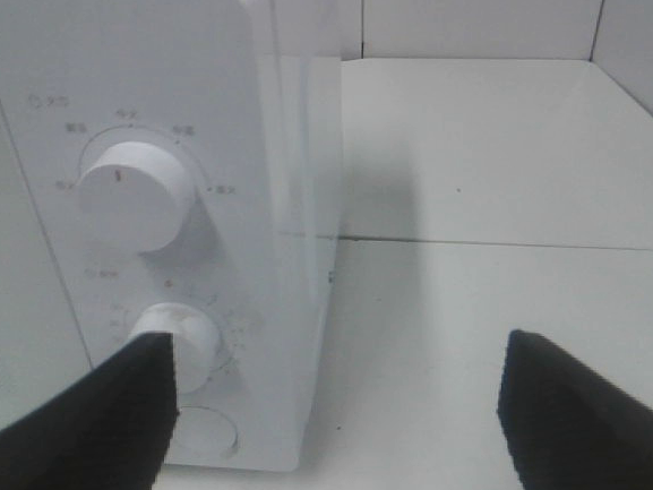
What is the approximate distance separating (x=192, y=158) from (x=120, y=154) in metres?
0.024

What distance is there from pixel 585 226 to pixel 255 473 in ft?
1.250

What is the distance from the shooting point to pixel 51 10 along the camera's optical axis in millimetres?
179

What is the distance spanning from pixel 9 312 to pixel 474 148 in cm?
55.3

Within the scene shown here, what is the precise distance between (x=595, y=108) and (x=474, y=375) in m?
0.577

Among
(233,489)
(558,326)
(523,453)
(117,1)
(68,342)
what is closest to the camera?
(523,453)

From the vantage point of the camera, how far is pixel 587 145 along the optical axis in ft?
2.250

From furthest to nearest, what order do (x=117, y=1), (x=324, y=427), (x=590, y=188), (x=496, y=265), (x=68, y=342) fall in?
(x=590, y=188) → (x=496, y=265) → (x=324, y=427) → (x=68, y=342) → (x=117, y=1)

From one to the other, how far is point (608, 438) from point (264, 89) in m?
0.149

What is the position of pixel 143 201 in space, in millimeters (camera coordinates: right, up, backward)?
(-63, 15, -194)

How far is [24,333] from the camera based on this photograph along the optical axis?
26.1 centimetres

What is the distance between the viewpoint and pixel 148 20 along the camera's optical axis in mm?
178

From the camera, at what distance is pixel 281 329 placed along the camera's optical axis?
0.798ft

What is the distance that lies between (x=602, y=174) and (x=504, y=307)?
0.276m

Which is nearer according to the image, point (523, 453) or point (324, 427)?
point (523, 453)

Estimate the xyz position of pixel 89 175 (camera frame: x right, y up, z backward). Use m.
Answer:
(-0.079, 0.023, -0.191)

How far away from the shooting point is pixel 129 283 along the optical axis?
23.7cm

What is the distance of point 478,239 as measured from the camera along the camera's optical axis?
51.3cm

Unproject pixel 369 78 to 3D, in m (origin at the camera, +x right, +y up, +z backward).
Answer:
(0.071, 0.274, -0.921)

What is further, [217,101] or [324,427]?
[324,427]

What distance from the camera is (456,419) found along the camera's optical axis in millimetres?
348

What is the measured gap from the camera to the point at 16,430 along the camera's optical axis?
0.081 m

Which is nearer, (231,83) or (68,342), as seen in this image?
(231,83)
